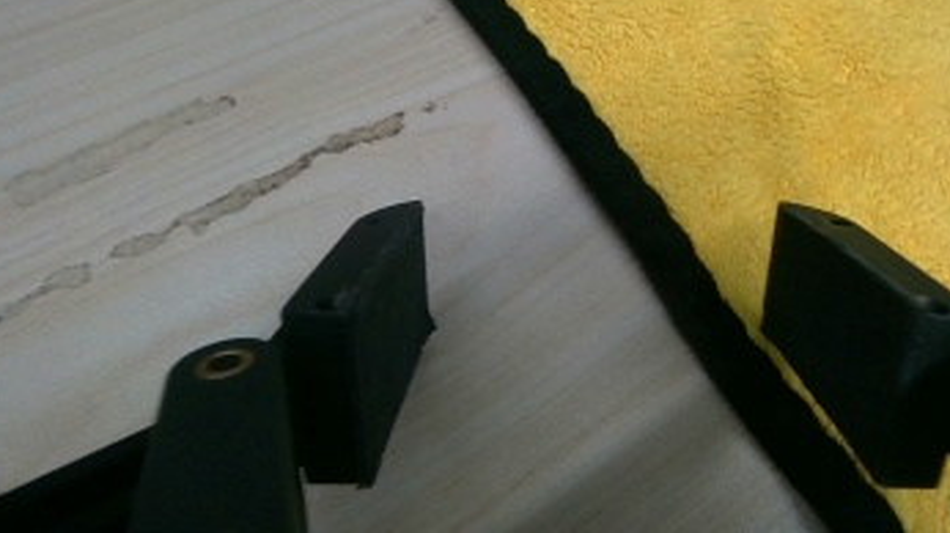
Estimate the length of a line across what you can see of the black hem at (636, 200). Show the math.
True size ≈ 1.1 cm
Endpoints: (610, 221), (652, 189)
Apparent size = √((652 - 610)² + (221 - 189)²) = 53 px
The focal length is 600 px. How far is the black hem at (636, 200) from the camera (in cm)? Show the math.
Depth = focal length · true size / apparent size = 600 · 1.1 / 53 = 12.5 cm
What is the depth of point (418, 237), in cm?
9.0
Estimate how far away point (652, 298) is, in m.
0.11
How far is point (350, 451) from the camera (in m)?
0.07
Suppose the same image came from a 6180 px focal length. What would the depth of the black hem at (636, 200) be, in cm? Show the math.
Depth = focal length · true size / apparent size = 6180 · 1.1 / 53 = 128.3 cm
